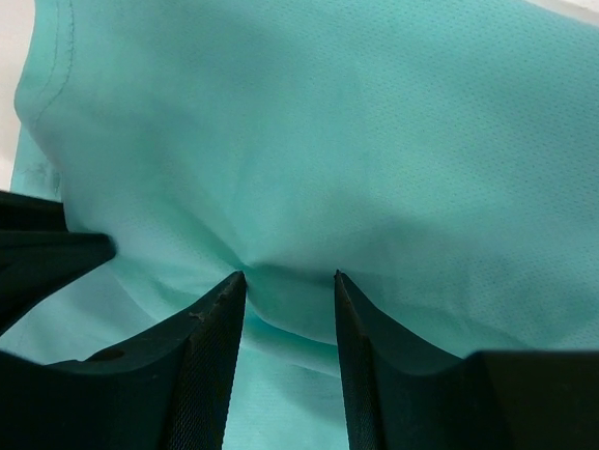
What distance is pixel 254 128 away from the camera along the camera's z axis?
14.8cm

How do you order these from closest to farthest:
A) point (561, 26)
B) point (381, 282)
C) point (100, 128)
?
point (561, 26) → point (381, 282) → point (100, 128)

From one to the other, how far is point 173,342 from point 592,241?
120 millimetres

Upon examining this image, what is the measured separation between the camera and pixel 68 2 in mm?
158

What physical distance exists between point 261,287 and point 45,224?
3.43 inches

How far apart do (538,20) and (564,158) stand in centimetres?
4.0

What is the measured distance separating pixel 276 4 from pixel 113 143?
0.276 feet

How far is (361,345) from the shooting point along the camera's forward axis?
84mm

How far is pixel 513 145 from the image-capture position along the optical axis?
0.396 ft

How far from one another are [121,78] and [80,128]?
0.028 m

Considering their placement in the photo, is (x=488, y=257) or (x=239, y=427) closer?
(x=488, y=257)

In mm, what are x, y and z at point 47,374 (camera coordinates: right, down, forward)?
(-26, 15, 42)

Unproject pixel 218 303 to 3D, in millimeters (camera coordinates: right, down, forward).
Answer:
(-22, 21, 111)

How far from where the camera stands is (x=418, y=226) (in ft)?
0.434

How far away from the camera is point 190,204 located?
0.532 feet

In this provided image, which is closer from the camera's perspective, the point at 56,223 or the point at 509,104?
the point at 509,104

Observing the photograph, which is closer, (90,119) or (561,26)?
(561,26)

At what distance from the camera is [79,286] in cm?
19.6

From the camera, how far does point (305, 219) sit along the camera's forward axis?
14.5cm

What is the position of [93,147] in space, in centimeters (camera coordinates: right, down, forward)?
(-8.4, -3.2, 16.7)

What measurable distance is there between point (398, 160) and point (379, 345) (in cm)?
6.9

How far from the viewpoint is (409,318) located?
0.143m

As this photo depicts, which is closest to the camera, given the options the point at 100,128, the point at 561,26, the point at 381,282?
the point at 561,26
